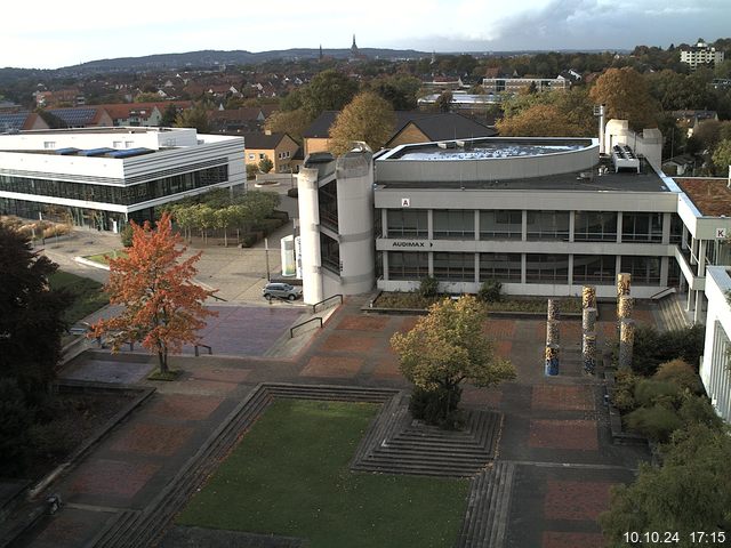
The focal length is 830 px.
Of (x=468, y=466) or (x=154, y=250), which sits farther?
(x=154, y=250)

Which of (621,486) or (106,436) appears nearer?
(621,486)

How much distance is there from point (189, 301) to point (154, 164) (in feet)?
129

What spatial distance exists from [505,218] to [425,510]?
24390mm

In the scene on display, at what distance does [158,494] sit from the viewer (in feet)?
91.2

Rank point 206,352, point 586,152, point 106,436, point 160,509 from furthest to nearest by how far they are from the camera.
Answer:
point 586,152 → point 206,352 → point 106,436 → point 160,509

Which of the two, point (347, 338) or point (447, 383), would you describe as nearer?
point (447, 383)

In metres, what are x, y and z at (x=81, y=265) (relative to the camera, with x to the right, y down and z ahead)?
(-21.55, -0.65, 62.94)

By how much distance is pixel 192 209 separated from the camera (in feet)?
221

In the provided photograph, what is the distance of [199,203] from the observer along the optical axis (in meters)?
70.7

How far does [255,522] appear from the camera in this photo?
86.0 ft

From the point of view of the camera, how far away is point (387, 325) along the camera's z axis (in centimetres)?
4372

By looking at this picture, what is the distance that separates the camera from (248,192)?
242 ft

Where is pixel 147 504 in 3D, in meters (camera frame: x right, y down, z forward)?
(-7.17, 7.59, 27.33)

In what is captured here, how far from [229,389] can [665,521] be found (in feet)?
75.6

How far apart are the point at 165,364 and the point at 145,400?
2798 mm

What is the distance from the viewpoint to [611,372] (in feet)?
118

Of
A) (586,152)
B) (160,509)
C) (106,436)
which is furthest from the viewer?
(586,152)

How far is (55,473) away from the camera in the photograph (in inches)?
1158

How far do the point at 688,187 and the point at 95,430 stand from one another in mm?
34063

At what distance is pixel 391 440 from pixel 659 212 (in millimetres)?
22958

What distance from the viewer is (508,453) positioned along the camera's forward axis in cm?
2959

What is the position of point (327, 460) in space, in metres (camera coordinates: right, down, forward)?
(-1.37, 6.71, 29.78)
